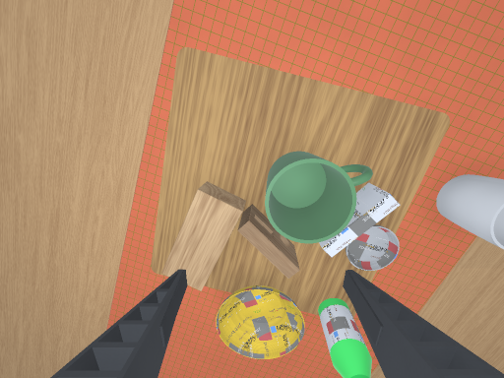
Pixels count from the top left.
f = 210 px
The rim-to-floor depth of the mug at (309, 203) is 9.4cm.
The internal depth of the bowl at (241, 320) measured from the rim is 4.0cm.
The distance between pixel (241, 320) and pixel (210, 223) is 21.5cm.
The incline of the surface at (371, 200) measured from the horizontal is 89°.
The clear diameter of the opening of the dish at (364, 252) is 7.4cm.
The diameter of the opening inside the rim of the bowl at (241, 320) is 14.2cm.
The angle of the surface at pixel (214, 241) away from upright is 90°.
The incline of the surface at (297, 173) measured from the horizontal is 0°.
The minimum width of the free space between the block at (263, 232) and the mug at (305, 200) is 2.8cm.
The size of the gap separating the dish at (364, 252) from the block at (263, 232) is 7.7cm.
